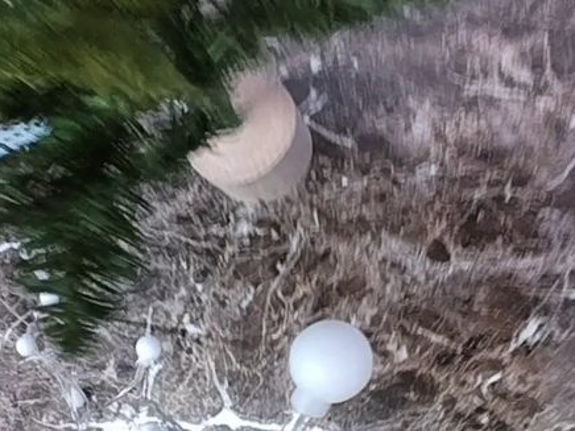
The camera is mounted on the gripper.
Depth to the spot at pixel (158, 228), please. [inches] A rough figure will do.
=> 13
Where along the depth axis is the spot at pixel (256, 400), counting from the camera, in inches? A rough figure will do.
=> 11
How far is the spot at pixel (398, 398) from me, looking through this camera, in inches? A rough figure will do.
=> 10
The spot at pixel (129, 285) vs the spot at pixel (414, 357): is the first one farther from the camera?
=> Yes
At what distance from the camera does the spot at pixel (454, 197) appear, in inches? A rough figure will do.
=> 11
